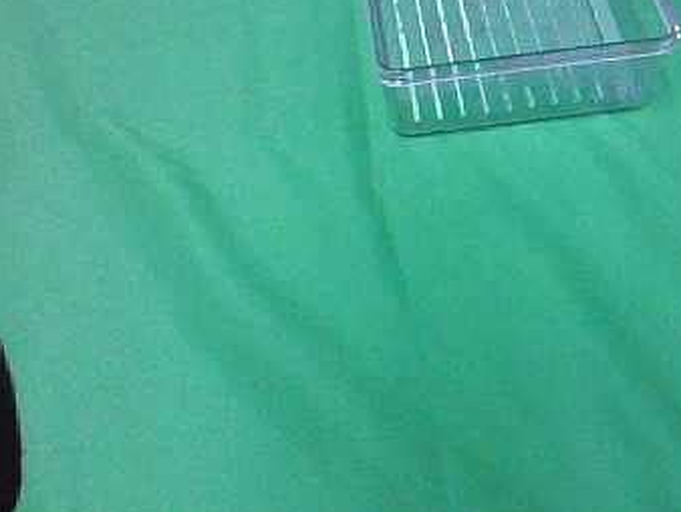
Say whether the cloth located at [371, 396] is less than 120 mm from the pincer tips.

nope

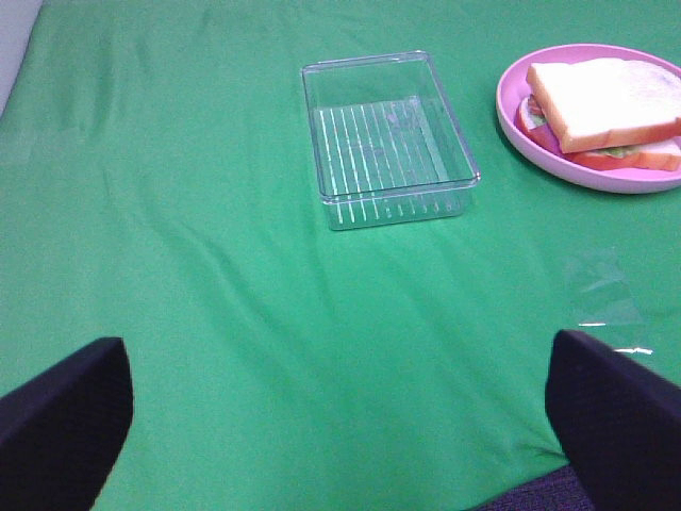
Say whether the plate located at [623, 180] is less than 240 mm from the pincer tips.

nope

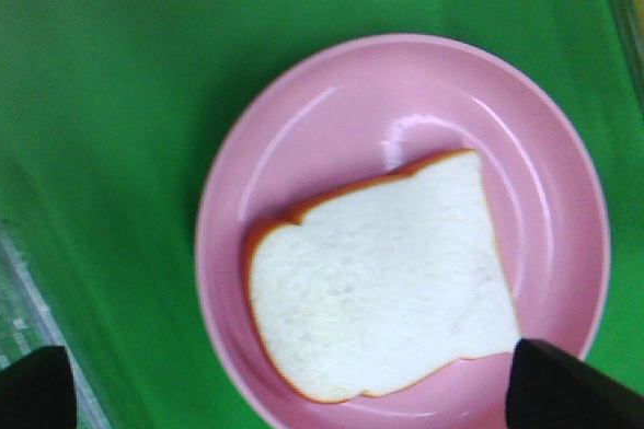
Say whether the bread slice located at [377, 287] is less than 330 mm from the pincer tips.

yep

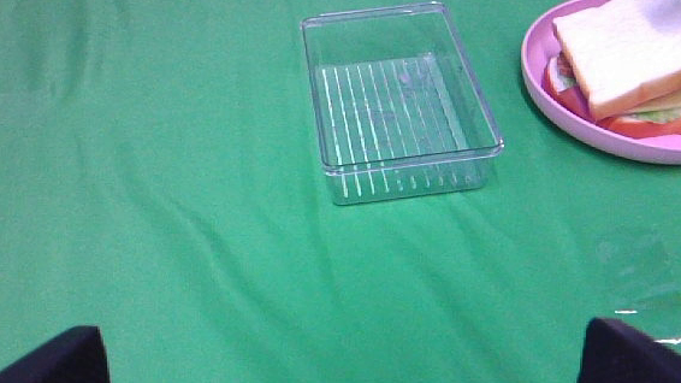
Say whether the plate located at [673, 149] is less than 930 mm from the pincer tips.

yep

